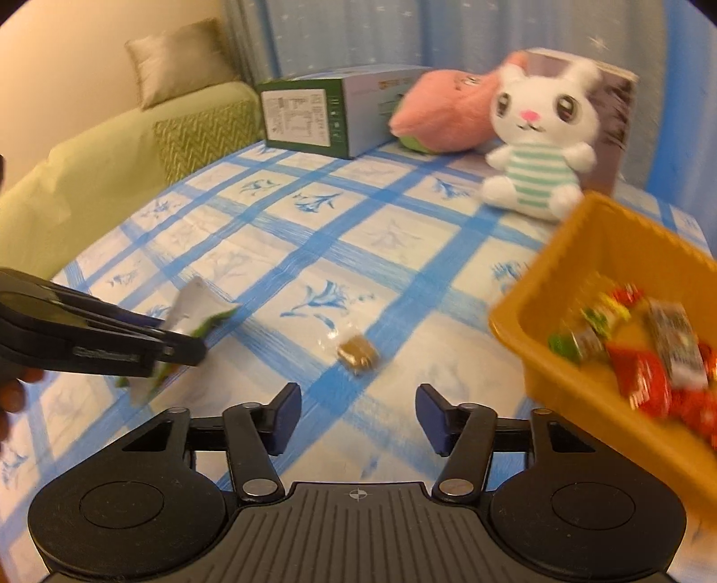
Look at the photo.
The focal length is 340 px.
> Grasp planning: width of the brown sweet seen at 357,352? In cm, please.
The brown sweet seen at 357,352: about 2.6 cm.
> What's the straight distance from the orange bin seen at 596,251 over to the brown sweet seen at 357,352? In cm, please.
That's roughly 22.8 cm.
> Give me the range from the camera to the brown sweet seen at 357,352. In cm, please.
Maybe 21.9 cm.
